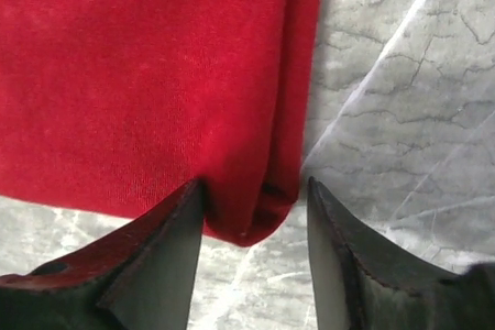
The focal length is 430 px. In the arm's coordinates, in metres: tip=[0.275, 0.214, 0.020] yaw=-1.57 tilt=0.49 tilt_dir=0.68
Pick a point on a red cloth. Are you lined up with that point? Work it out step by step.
Red cloth: at (112, 25)
Spot straight below the gripper: (254, 190)
Offset right in the picture ~ -0.046 m
Offset up in the picture ~ 0.054 m
Picture right, in the arm's axes = (cos(yaw), sin(yaw)) = (cos(-1.57), sin(-1.57)) = (0.001, -1.000)
Picture up, in the arm's axes = (-sin(yaw), cos(yaw)) = (1.000, 0.001)
Move = offset right * picture right + offset up * picture up = -0.046 * (0.001, -1.000) + 0.054 * (1.000, 0.001) = (0.054, 0.046) m
Goal = tip + move = (0.275, 0.214) + (0.054, 0.046) = (0.329, 0.260) m
Distance to move = sqrt(0.054**2 + 0.046**2) = 0.071 m
Lined up (within 0.02 m)? 0.071 >= 0.02, so no
